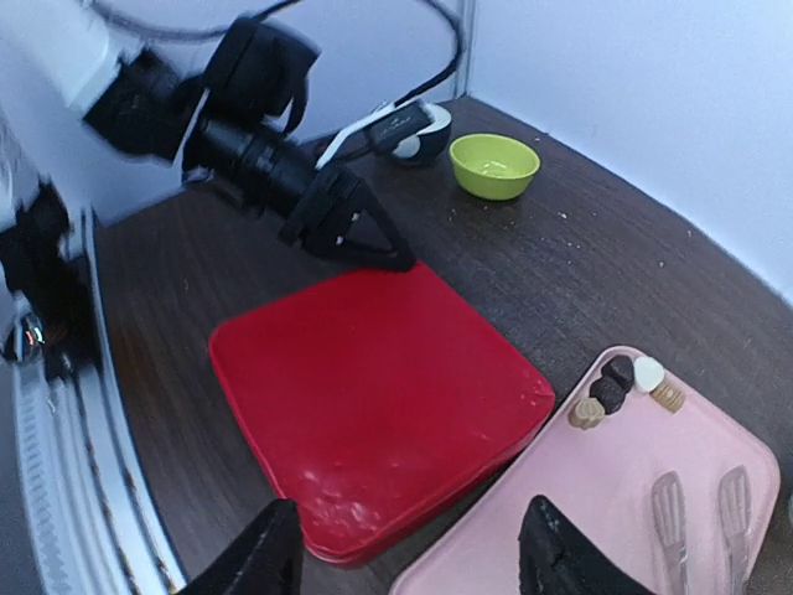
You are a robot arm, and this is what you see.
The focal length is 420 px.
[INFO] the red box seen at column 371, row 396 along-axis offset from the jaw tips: 14.5 centimetres
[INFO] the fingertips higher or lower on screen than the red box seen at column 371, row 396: lower
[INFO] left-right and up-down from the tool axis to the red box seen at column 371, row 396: left: 2.1 centimetres and down: 7.2 centimetres
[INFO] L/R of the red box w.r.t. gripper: left
